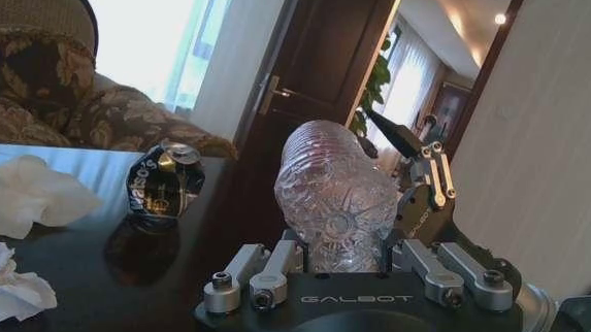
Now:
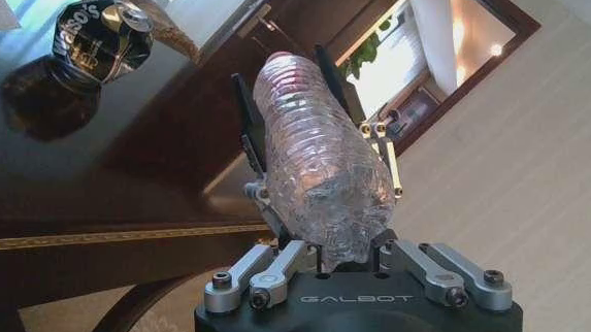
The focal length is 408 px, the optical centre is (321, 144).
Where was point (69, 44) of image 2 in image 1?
[142, 198]
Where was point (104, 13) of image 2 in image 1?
[160, 162]
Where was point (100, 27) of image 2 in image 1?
[160, 174]
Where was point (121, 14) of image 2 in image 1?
[172, 157]
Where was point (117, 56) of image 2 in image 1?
[180, 190]
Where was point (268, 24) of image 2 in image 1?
[282, 92]
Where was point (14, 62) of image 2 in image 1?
[106, 230]
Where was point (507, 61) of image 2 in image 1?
[515, 26]
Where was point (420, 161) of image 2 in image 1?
[474, 155]
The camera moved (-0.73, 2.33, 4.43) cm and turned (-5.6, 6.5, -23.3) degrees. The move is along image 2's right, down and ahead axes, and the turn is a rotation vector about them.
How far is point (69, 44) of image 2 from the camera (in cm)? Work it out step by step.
In image 1: (142, 198)
Lens distortion: small
With the camera's turn undone = (142, 198) rotated by (5.6, -6.5, 23.3) degrees = (86, 72)
Disparity in y = 72 - 44 = 28 px
Pixels from centre = 72 - 144 = -72 px
Depth = (focal length * move down - pixels from centre * move ahead) / disparity = (408 * 2.33 - (-72) * 4.43) / 28 = (950.64 - (-318.96)) / 28 = 1269.6 / 28 = 45.3 cm
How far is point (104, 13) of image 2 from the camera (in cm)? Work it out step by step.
In image 1: (160, 162)
Lens distortion: small
With the camera's turn undone = (160, 162) rotated by (5.6, -6.5, 23.3) degrees = (118, 44)
Disparity in y = 44 - 13 = 31 px
Pixels from centre = 44 - 144 = -100 px
Depth = (focal length * move down - pixels from centre * move ahead) / disparity = (408 * 2.33 - (-100) * 4.43) / 31 = (950.64 - (-443)) / 31 = 1393.64 / 31 = 45.0 cm
